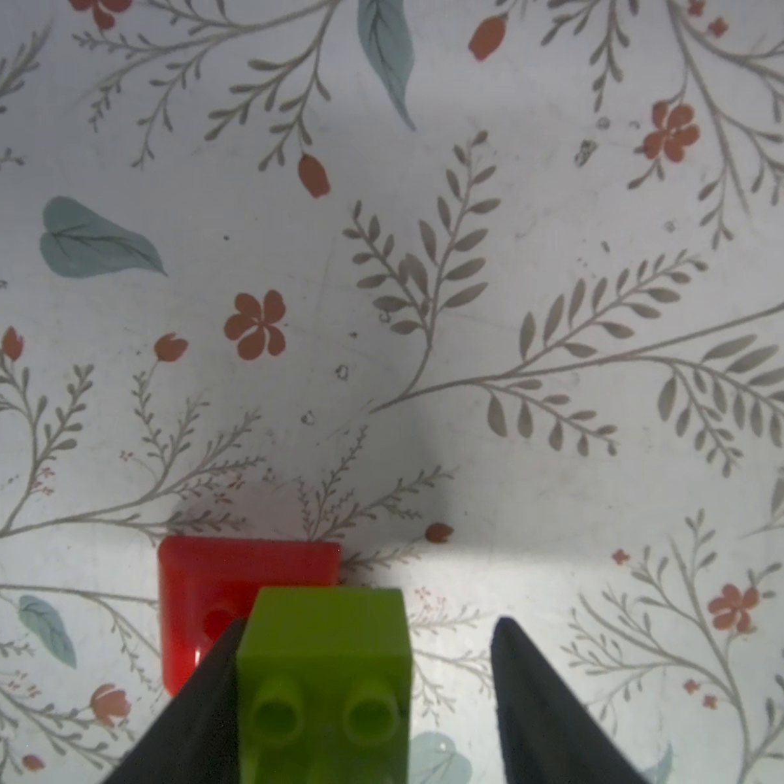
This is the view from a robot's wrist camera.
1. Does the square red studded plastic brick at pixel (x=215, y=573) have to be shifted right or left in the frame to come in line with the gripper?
right
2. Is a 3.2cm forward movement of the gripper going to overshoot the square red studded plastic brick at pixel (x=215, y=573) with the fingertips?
yes
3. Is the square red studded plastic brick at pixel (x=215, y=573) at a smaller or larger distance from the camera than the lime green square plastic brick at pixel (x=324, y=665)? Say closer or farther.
farther
